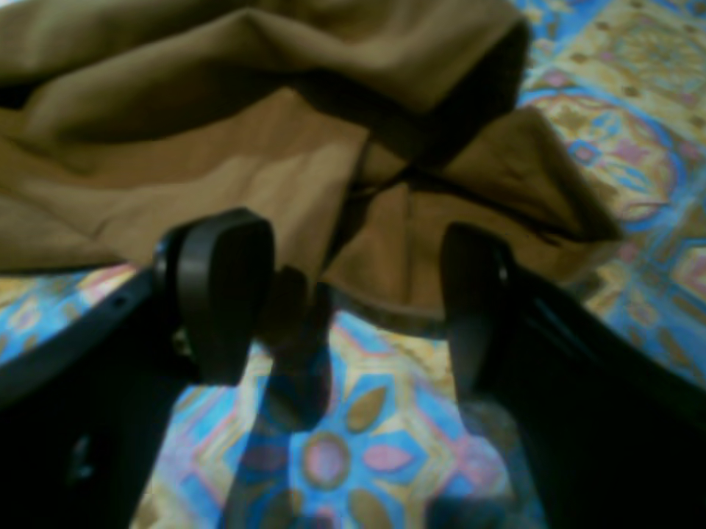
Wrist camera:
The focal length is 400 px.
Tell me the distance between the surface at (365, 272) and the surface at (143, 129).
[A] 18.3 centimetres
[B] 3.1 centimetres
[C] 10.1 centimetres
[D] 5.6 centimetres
C
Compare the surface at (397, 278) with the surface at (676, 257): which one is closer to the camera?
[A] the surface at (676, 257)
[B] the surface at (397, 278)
B
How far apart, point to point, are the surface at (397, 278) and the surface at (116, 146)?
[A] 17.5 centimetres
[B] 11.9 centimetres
B
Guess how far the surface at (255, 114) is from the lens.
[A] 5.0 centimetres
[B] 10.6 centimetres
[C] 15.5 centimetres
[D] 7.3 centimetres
C
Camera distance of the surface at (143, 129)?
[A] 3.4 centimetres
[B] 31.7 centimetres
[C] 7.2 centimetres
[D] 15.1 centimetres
D
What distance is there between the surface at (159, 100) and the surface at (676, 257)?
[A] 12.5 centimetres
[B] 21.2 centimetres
B
